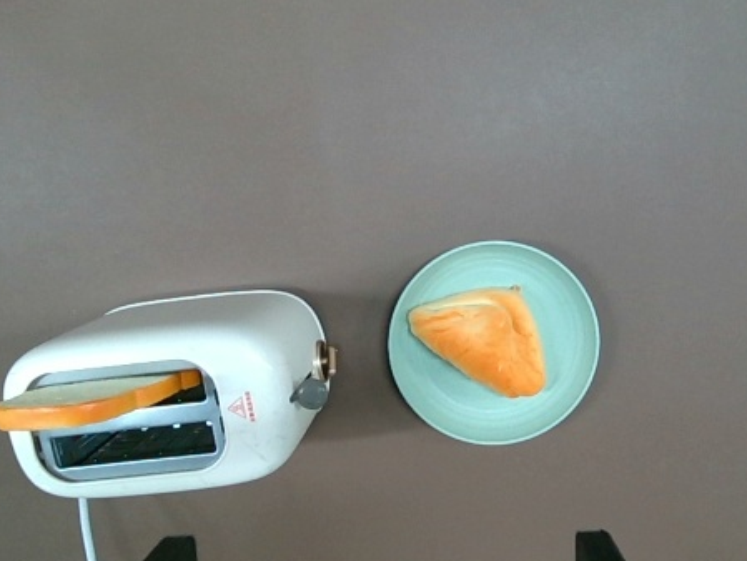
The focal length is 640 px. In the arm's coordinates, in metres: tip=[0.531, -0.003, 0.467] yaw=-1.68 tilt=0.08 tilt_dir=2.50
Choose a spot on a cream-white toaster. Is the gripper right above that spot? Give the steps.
Cream-white toaster: pixel (253, 342)
Where the gripper would land: (444, 268)
Error right in the picture ≈ -0.139 m
Error up in the picture ≈ -0.033 m
Picture right, in the arm's axes = (cos(yaw), sin(yaw)) = (cos(-1.68), sin(-1.68)) = (-0.109, -0.994)
Picture up, in the arm's axes = (-sin(yaw), cos(yaw)) = (0.994, -0.109)
Move = error right × picture right + error up × picture up = -0.139 × (-0.109, -0.994) + (-0.033) × (0.994, -0.109) = (-0.018, 0.142) m
Goal = tip + move = (0.531, -0.003) + (-0.018, 0.142) = (0.513, 0.139) m
Distance to move = √((-0.018)² + 0.142²) = 0.143 m
Lined up (within 0.02 m)? 0.143 ≥ 0.02, so no
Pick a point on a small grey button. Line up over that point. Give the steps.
Small grey button: pixel (306, 395)
Where the gripper would land: (444, 268)
Error right in the picture ≈ -0.103 m
Error up in the picture ≈ -0.077 m
Picture right, in the arm's axes = (cos(yaw), sin(yaw)) = (cos(-1.68), sin(-1.68)) = (-0.109, -0.994)
Picture up, in the arm's axes = (-sin(yaw), cos(yaw)) = (0.994, -0.109)
Move = error right × picture right + error up × picture up = -0.103 × (-0.109, -0.994) + (-0.077) × (0.994, -0.109) = (-0.065, 0.111) m
Goal = tip + move = (0.531, -0.003) + (-0.065, 0.111) = (0.466, 0.108) m
Distance to move = √((-0.065)² + 0.111²) = 0.129 m
Lined up before the move (within 0.02 m)? 0.129 ≥ 0.02, so no
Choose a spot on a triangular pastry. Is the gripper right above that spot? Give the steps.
Triangular pastry: pixel (481, 342)
Where the gripper would land: (444, 268)
Error right in the picture ≈ 0.034 m
Error up in the picture ≈ -0.062 m
Picture right, in the arm's axes = (cos(yaw), sin(yaw)) = (cos(-1.68), sin(-1.68)) = (-0.109, -0.994)
Picture up, in the arm's axes = (-sin(yaw), cos(yaw)) = (0.994, -0.109)
Move = error right × picture right + error up × picture up = 0.034 × (-0.109, -0.994) + (-0.062) × (0.994, -0.109) = (-0.065, -0.027) m
Goal = tip + move = (0.531, -0.003) + (-0.065, -0.027) = (0.466, -0.030) m
Distance to move = √((-0.065)² + (-0.027)²) = 0.070 m
Lined up (within 0.02 m)? 0.070 ≥ 0.02, so no
